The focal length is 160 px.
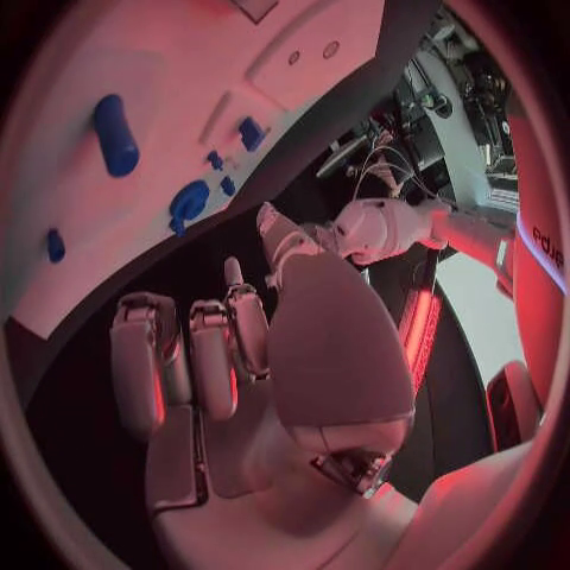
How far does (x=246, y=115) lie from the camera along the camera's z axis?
0.422 ft

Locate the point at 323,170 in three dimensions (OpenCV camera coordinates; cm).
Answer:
(42.4, -90.2, 139.3)

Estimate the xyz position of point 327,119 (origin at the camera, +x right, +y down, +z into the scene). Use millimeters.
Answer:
(102, -289, 270)

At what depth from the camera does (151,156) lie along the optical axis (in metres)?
0.086

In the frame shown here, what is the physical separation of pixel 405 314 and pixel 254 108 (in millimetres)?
617

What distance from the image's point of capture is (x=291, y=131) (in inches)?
9.26

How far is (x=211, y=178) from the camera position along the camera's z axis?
20.1 cm

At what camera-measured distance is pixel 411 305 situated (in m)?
0.455

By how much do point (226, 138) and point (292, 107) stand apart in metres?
0.102

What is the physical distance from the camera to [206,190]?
19.4cm

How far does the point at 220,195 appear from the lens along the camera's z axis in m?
0.274

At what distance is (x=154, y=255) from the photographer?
245 mm

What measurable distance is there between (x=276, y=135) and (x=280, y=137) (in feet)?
0.065

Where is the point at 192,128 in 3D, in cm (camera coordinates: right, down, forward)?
(-7.5, -10.7, 10.1)

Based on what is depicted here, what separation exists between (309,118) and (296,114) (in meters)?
0.055

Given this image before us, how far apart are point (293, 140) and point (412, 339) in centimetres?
56.4

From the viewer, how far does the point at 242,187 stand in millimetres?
328

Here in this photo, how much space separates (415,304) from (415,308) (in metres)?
0.012
